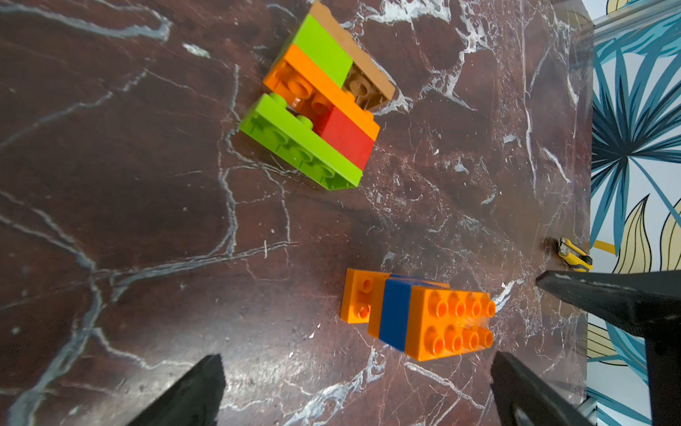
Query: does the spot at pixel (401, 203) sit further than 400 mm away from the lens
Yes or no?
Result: No.
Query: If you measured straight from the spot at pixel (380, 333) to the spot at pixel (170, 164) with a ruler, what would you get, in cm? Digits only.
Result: 13.3
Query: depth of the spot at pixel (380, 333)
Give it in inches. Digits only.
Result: 6.1
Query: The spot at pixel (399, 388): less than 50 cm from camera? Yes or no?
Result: Yes.
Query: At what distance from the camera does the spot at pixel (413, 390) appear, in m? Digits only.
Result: 0.226
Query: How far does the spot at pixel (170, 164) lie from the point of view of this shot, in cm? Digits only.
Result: 13.3
